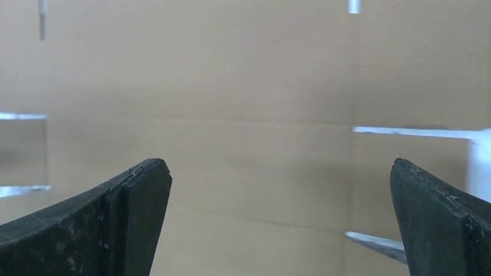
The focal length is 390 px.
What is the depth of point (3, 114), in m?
0.34
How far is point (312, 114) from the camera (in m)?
0.22
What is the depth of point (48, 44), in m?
0.31
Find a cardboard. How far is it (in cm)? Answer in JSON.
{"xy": [5, 143], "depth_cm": 33.7}
